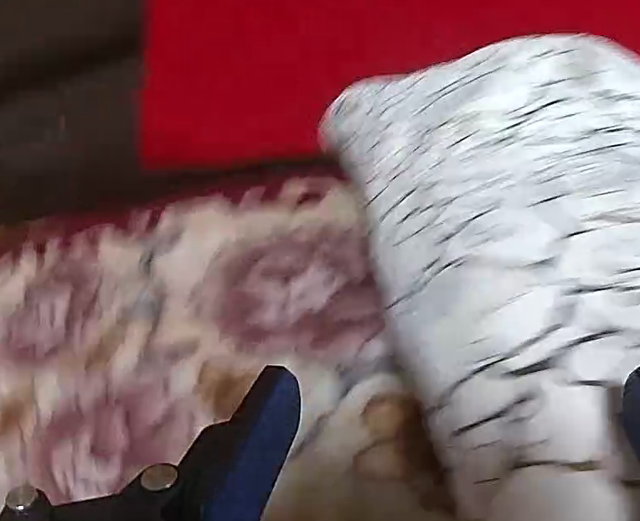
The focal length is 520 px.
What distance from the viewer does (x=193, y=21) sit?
2.028 feet

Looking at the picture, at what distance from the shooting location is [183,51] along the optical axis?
622 mm

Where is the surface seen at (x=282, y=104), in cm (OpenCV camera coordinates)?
(-5.1, -18.9, 61.4)

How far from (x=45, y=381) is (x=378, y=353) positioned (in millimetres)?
251

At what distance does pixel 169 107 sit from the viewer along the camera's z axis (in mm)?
630

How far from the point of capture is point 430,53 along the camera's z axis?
0.58 m

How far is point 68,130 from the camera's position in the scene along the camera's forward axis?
664 millimetres

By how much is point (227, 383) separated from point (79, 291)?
0.662ft

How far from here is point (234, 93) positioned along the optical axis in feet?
2.03

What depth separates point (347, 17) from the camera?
59.5 centimetres

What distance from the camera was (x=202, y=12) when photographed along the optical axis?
0.62 metres

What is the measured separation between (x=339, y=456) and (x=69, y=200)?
57.2 cm

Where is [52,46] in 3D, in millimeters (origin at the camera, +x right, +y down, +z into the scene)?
(-437, -309, 671)

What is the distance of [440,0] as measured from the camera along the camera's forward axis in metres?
0.57

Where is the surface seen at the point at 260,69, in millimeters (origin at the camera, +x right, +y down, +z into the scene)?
(-83, -235, 614)

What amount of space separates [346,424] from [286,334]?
7.9 cm
